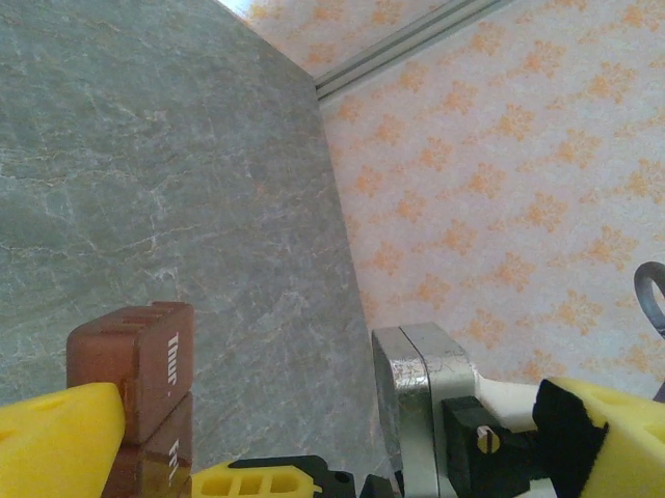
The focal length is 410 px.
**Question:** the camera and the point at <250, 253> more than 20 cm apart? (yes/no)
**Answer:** Yes

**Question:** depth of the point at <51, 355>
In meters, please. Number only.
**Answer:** 0.260

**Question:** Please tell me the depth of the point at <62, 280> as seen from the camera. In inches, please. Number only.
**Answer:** 11.0

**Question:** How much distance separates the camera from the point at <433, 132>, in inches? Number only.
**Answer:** 26.0

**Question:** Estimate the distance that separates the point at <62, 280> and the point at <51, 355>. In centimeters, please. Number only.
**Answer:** 5.0

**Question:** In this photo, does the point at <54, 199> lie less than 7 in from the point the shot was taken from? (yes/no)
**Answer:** No

